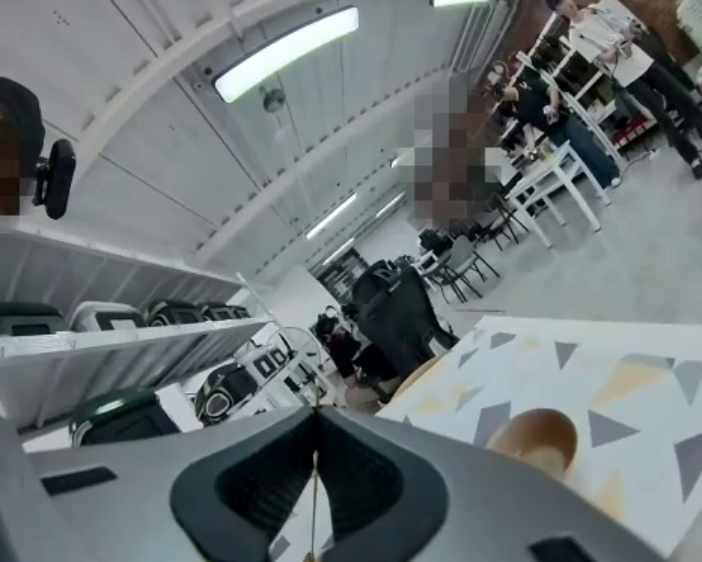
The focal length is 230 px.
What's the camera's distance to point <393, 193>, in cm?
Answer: 472.2 centimeters
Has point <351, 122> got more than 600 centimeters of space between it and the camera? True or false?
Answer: false
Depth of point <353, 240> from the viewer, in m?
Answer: 4.754 meters
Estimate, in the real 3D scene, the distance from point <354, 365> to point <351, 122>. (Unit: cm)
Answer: 307.1 centimeters
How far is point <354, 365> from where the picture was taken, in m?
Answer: 1.522 meters
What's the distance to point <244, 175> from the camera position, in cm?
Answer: 225.5 centimeters
